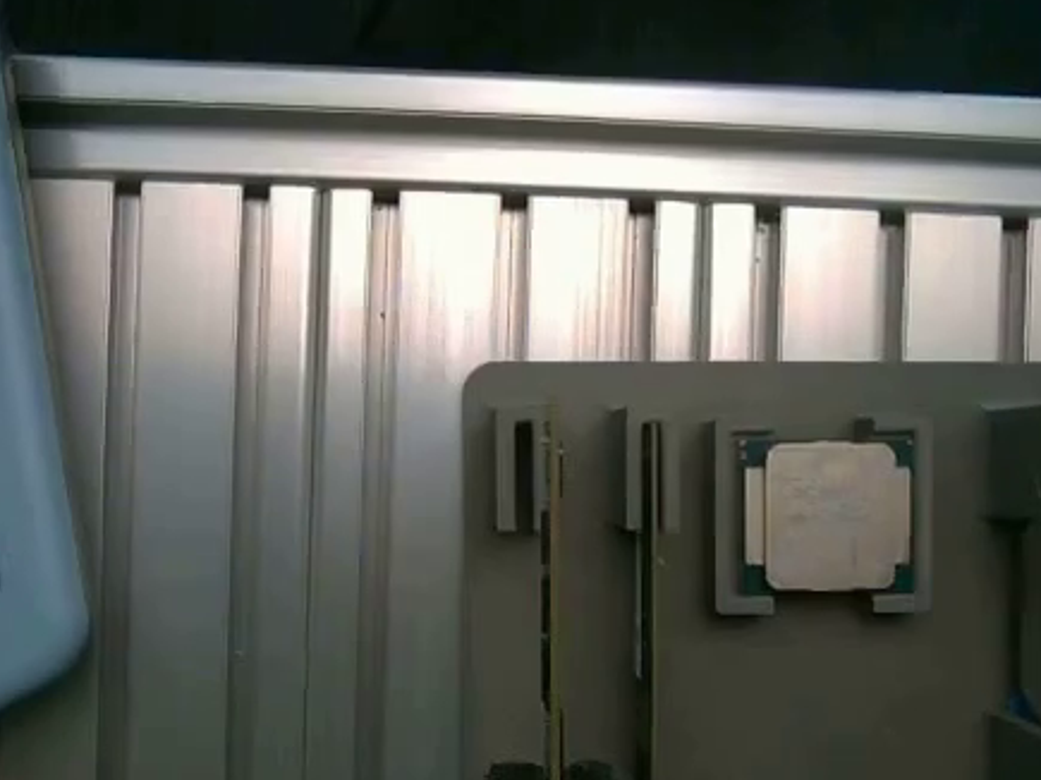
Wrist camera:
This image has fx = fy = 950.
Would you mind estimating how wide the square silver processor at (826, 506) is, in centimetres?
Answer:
4.8 cm
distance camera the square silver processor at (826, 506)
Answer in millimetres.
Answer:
273 mm
